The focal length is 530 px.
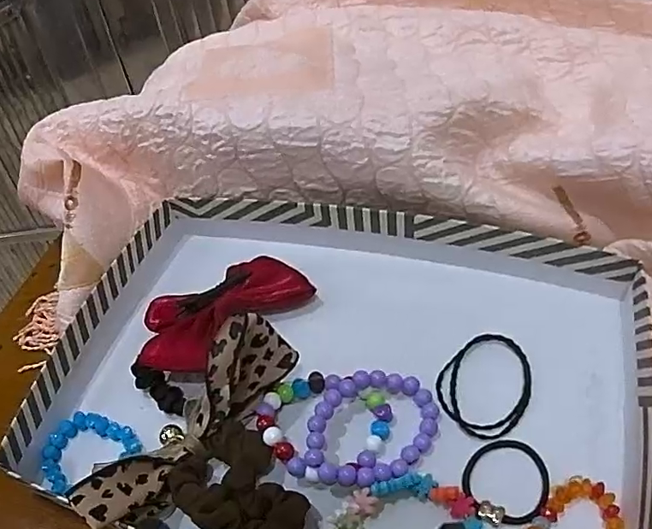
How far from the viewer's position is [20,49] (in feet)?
2.125

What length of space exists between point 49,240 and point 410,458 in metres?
0.920

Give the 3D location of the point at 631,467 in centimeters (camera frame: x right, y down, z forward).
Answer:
(15.7, 9.2, 21.8)

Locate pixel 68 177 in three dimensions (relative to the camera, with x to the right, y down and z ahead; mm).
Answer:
(-177, -70, 336)

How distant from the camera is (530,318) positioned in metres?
0.300

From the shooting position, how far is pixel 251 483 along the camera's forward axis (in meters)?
0.227

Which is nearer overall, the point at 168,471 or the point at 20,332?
the point at 168,471

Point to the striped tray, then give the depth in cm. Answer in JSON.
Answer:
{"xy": [646, 408], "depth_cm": 22.1}

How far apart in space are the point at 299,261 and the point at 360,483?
0.171 meters

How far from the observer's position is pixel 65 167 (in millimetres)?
337

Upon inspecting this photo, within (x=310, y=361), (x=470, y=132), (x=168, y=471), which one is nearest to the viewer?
(x=168, y=471)

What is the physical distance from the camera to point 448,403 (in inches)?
10.47

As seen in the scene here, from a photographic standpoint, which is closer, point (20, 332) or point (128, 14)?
point (20, 332)

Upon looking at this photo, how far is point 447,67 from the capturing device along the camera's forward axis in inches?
13.96

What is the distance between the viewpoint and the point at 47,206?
36.8cm

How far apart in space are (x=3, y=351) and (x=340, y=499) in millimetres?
293

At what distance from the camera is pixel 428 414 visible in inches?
10.11

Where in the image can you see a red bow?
[227,312]

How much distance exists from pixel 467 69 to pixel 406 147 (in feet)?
0.333

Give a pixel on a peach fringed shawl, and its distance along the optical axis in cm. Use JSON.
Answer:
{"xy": [490, 94], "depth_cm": 32.2}
